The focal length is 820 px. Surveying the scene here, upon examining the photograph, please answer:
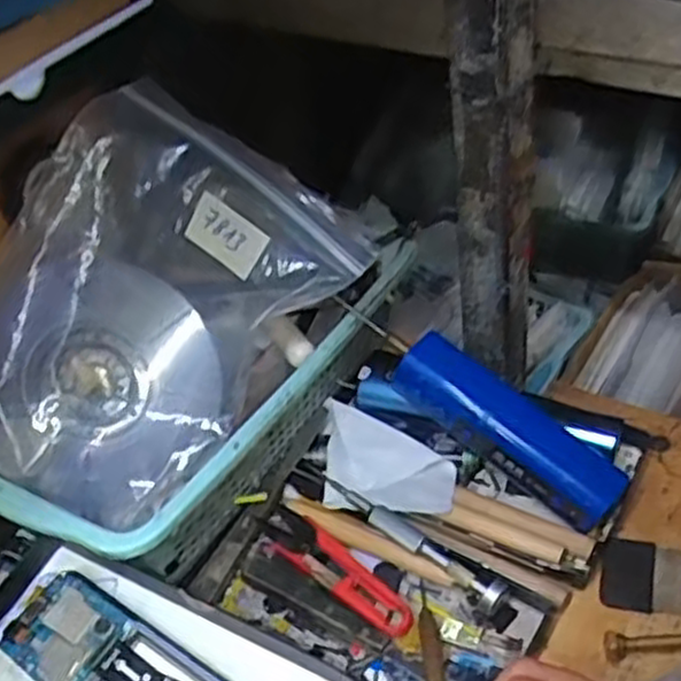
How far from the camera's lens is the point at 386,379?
47.9 centimetres

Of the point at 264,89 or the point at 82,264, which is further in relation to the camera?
the point at 264,89

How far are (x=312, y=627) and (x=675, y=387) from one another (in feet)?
1.150

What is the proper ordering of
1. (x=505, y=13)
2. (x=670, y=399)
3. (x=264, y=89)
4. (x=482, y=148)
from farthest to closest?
1. (x=264, y=89)
2. (x=670, y=399)
3. (x=482, y=148)
4. (x=505, y=13)

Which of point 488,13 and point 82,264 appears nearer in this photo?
point 488,13

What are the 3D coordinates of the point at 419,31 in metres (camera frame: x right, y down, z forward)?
(0.037, -0.139, 0.389)

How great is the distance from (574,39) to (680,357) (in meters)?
0.324

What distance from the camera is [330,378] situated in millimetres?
497

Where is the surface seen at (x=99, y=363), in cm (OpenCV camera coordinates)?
(-11.9, 1.2, 41.6)

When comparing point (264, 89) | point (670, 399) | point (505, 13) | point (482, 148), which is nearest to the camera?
point (505, 13)

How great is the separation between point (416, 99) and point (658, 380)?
301mm

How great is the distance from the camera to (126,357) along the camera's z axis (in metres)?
0.417

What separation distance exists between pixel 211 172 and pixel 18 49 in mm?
95

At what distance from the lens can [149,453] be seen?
1.361ft

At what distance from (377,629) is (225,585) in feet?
0.289

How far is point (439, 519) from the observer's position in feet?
1.376

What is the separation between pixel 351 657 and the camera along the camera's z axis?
0.386 m

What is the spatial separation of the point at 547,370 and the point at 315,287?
0.304m

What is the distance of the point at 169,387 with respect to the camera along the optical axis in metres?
0.417

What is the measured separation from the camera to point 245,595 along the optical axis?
0.419 meters

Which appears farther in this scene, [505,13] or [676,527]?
[676,527]

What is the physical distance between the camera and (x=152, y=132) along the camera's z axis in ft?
1.330

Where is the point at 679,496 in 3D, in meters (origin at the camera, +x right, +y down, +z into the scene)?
(0.181, 0.084, 0.425)
